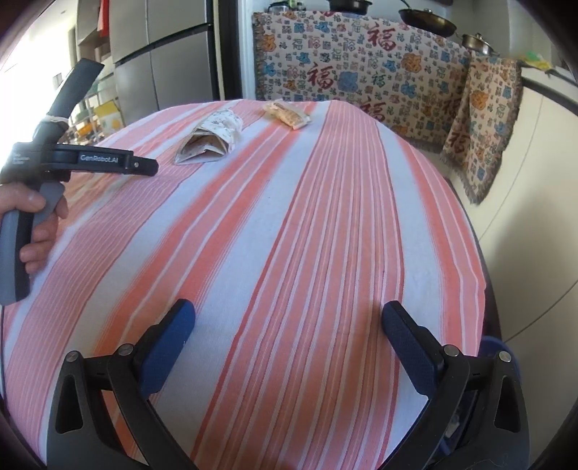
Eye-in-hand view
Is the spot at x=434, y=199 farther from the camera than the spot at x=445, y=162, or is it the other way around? the spot at x=445, y=162
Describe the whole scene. A red and white striped cloth covers a table in what looks like a kitchen, with a crumpled piece of material and a small orange-tan and white item towards the far end. Behind it hangs a patterned brown fabric with red characters, with pans above it and a grey fridge-like cabinet to the left. A hand grips a black device at the left edge, and two dark gripper fingers reach in from the bottom.
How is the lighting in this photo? The scene is brightly and fairly evenly lit, with a very bright patch at the left edge.
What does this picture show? A table covered with a striped cloth has a crumpled piece of material and a small item on it, with gripper fingers in the foreground and a hand holding a black device at the left.
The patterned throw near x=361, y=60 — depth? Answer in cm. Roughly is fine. around 64 cm
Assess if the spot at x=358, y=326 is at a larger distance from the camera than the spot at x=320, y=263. no
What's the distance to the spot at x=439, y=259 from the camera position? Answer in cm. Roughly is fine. around 13 cm
